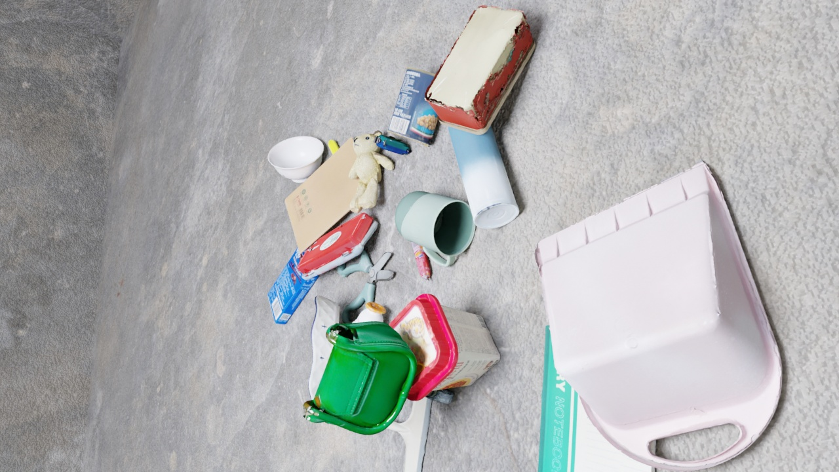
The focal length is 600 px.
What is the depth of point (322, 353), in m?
1.002
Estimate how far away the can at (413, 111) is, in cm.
98.9
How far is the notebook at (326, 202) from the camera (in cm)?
118.6
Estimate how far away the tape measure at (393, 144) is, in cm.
104.6
